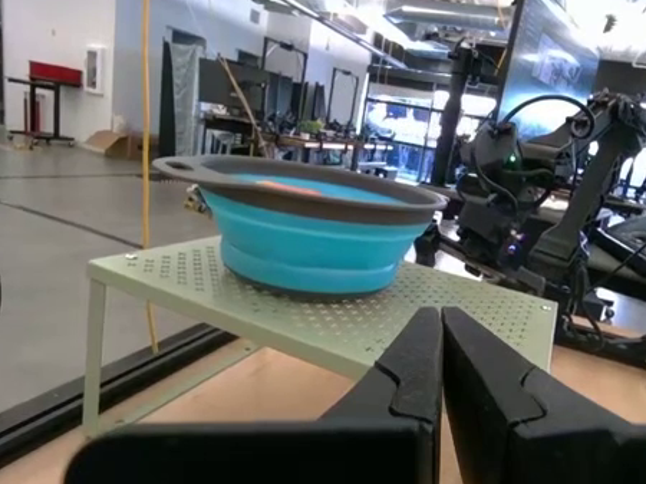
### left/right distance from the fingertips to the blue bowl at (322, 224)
Left: 56 mm.

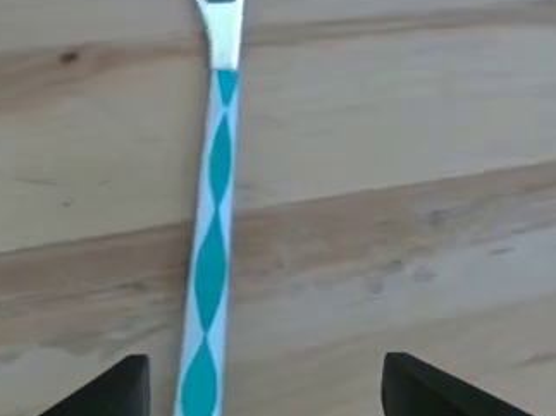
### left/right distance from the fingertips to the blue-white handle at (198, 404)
Left: 14 mm.

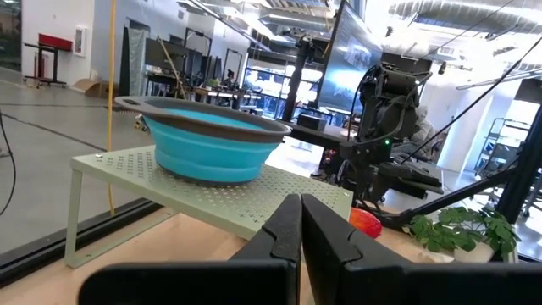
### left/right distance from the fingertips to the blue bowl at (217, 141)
Left: 69 mm.

